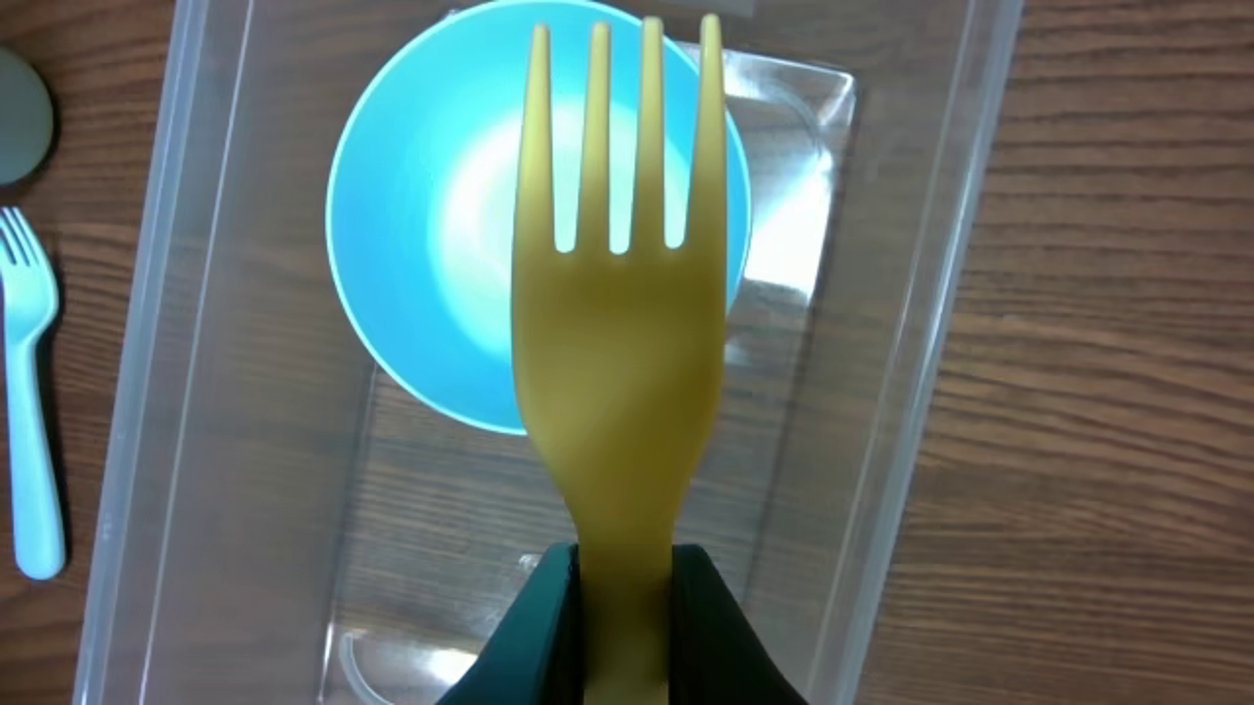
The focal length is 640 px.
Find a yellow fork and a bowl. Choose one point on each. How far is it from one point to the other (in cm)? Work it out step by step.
Yellow fork: at (616, 314), depth ~ 8.9 cm
Bowl: at (424, 167), depth ~ 20.5 cm
Gap in the image plane ~ 8.3 cm
Depth gap = 20.5 - 8.9 = 11.6 cm
Distance = sqrt(gap in the image plane**2 + depth gap**2) = sqrt(8.3**2 + 11.6**2) = 14.3 cm
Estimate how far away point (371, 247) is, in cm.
19.3
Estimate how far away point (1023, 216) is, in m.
0.21
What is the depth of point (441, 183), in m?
0.21
